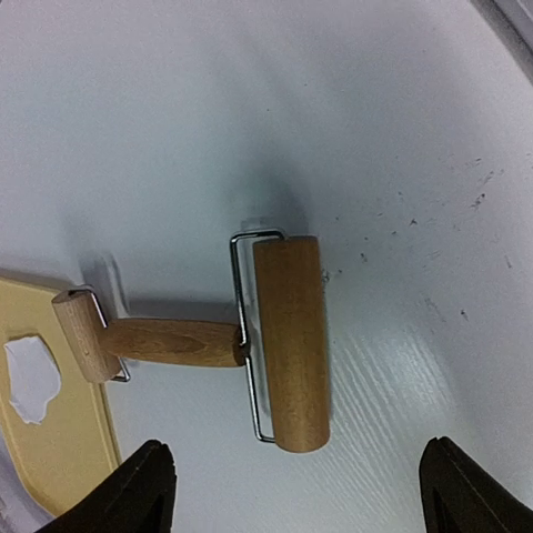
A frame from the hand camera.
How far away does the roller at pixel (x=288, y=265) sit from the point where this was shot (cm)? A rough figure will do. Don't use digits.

sixteen centimetres

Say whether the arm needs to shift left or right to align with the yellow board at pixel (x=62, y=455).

left

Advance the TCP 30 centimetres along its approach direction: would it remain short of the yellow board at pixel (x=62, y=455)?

no

